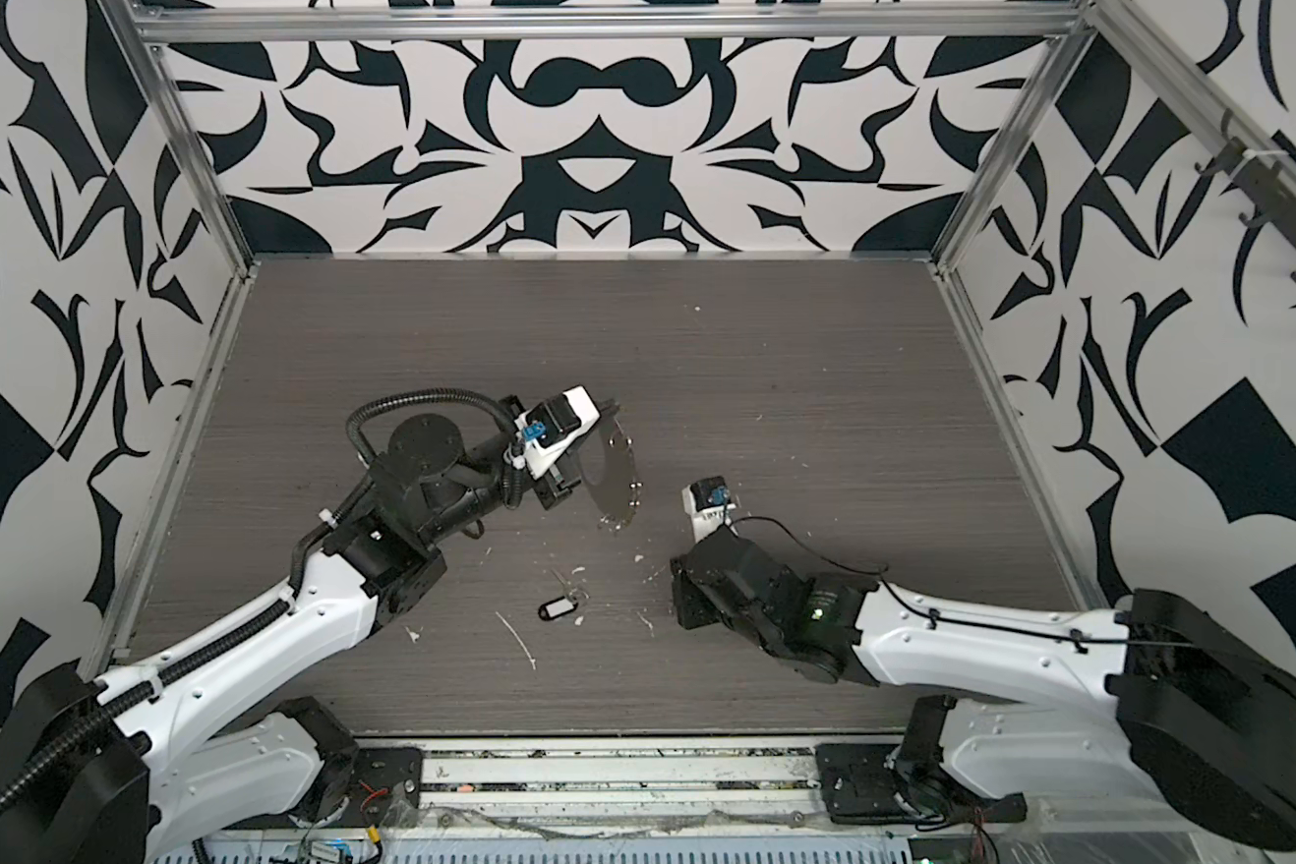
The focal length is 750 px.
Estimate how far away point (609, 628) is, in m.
0.86
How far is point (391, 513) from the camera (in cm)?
60.5
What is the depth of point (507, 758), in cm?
78.4
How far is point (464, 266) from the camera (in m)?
1.26
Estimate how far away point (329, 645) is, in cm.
54.3
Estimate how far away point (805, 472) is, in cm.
98.7
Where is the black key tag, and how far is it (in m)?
(555, 607), 0.875 m
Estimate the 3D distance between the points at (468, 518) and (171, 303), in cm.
69.5
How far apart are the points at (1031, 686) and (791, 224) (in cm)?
86.8
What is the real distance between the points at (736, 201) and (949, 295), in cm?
40.9
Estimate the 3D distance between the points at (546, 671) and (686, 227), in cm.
73.3
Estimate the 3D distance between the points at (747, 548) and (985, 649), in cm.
18.8
